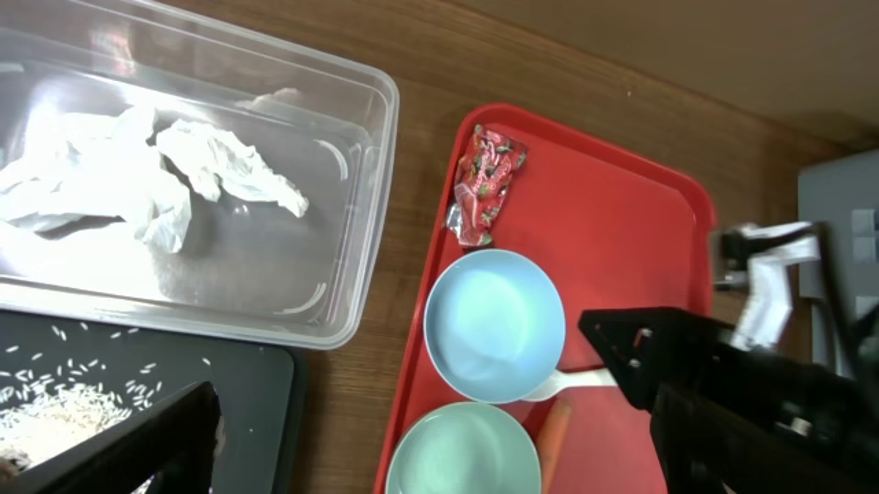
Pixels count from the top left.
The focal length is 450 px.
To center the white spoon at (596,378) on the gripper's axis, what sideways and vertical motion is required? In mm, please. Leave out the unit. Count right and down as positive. 143, 213
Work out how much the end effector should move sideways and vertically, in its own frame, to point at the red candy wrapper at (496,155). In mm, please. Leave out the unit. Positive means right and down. 51, 32
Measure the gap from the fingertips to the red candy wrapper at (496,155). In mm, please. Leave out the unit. 338
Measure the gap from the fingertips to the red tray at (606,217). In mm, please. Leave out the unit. 399
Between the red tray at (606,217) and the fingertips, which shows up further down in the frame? the fingertips
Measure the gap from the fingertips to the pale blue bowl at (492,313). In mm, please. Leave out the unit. 304
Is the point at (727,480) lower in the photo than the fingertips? yes
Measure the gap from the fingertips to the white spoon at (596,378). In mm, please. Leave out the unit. 353
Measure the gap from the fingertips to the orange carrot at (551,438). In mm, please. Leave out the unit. 320
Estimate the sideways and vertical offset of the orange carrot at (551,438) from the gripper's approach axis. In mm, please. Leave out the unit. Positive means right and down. 94, 236
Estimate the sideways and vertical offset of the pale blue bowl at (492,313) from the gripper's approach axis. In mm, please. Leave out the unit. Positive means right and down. 46, 154
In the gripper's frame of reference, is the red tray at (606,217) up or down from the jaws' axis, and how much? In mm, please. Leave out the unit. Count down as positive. 99
